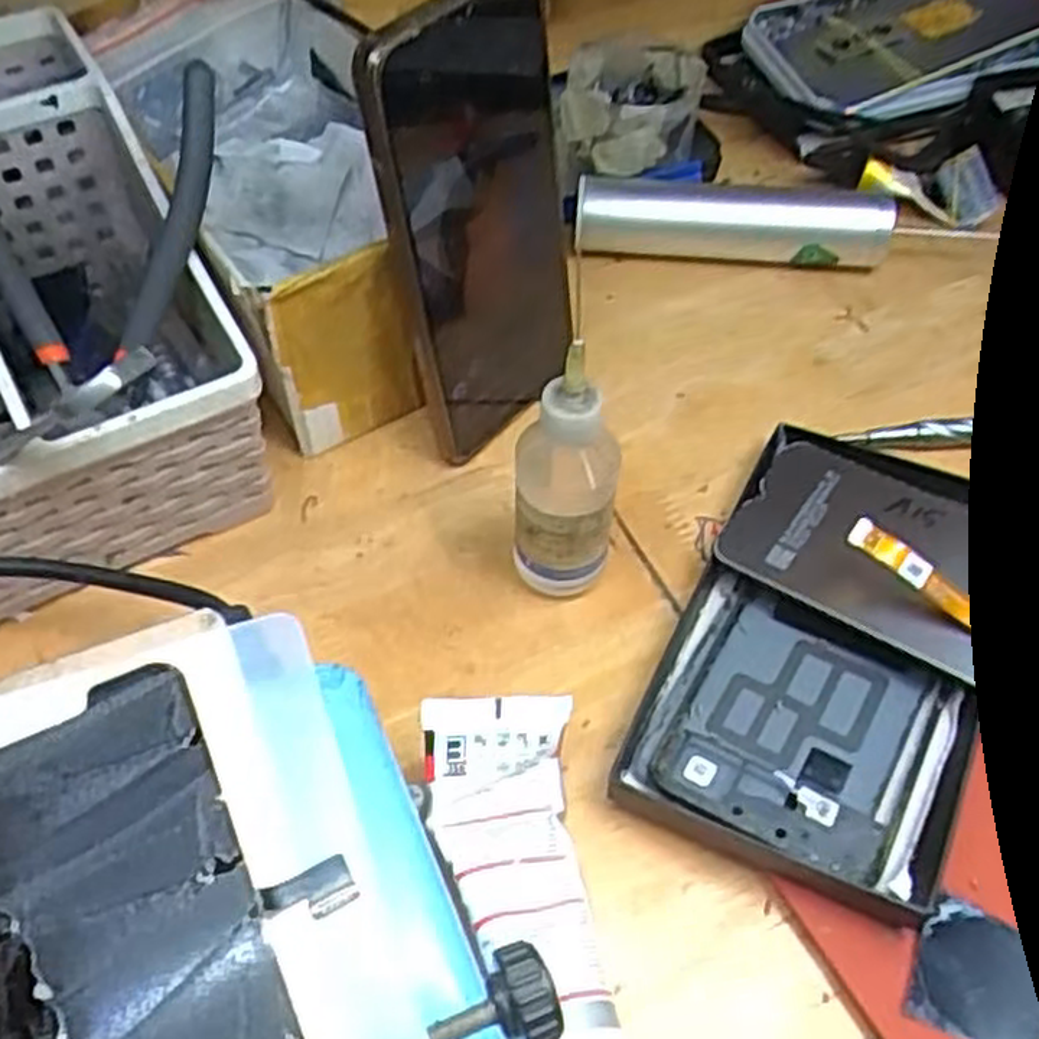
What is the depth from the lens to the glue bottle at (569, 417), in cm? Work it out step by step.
Edges: (573, 255), (567, 596)
Real size across the line of sight ≈ 11.1 cm
Apparent size = √((573 − 567)² + (596 − 255)²) = 341 px
Focal length ≈ 1040 px
Distance = focal length × real size / apparent size = 1040 × 11.1 / 341 = 33.9 cm
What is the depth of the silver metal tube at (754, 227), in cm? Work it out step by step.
Edges: (575, 213), (894, 231)
Real size across the line of sight ≈ 15.2 cm
Apparent size = √((894 − 575)² + (231 − 213)²) = 320 px
Distance = focal length × real size / apparent size = 1040 × 15.2 / 320 = 49.4 cm
